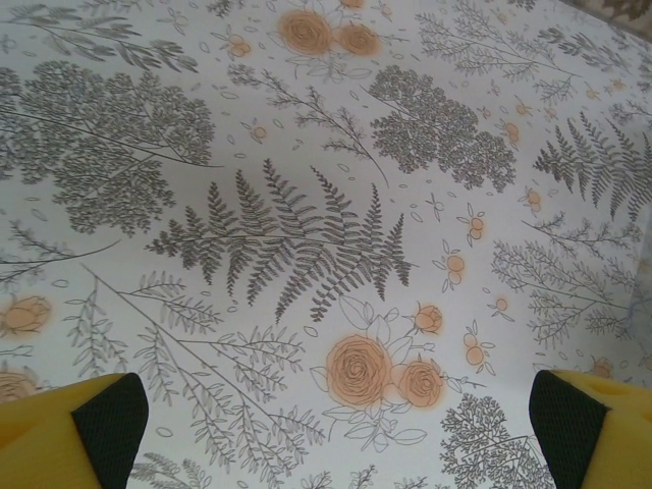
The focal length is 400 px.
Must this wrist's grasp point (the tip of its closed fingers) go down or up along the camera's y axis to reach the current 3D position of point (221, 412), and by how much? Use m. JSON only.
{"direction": "down", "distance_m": 0.053}

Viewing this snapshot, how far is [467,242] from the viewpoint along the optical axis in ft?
0.91

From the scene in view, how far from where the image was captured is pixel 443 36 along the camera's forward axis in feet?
1.08

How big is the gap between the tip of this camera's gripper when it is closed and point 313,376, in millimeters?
136

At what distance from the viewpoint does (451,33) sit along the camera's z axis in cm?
33.2

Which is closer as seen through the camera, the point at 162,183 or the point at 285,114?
the point at 162,183

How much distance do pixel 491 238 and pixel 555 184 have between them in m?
0.09

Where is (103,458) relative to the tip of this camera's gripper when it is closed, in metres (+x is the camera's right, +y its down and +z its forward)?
(-0.047, 0.008, -0.016)

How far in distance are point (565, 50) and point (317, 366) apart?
0.37 m

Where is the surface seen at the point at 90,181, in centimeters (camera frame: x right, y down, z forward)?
(-13.3, -3.5, 21.9)

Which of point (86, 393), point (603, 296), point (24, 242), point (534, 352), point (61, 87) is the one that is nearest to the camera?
point (86, 393)

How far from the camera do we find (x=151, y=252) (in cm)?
21.8

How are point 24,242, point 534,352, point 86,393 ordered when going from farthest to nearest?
1. point 534,352
2. point 24,242
3. point 86,393

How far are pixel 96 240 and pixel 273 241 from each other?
9.6 cm

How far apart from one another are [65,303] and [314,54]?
8.86 inches

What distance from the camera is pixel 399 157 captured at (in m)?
0.28

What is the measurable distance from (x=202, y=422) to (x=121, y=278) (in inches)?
3.40

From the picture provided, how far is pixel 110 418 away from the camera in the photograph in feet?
0.26

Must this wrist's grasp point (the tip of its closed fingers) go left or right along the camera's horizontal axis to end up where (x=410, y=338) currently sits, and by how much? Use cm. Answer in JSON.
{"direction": "right", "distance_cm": 4.8}

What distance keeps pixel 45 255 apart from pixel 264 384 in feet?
0.43

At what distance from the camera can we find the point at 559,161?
1.069 ft

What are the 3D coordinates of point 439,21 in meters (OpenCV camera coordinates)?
(0.093, -0.188, 0.332)

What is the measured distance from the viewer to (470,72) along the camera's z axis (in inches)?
12.80

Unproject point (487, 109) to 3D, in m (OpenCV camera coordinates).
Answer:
(0.128, -0.110, 0.319)

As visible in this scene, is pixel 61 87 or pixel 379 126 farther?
pixel 379 126

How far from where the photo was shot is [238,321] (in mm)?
221

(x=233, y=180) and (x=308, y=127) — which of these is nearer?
(x=233, y=180)
